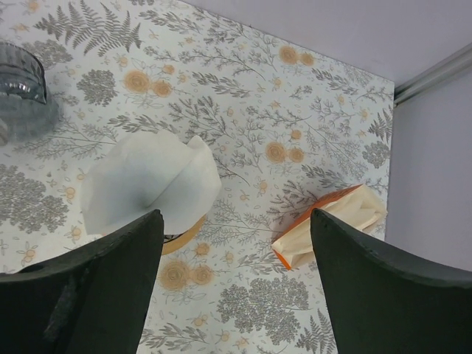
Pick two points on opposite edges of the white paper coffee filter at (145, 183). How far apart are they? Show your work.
Physical span ≈ 10.8 cm
Edge pixels: (84, 179), (220, 188)
Span in pixels = √((220 − 84)² + (188 − 179)²) = 136 px
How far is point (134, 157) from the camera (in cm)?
25.4
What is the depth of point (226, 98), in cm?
51.0
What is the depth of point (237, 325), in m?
0.445
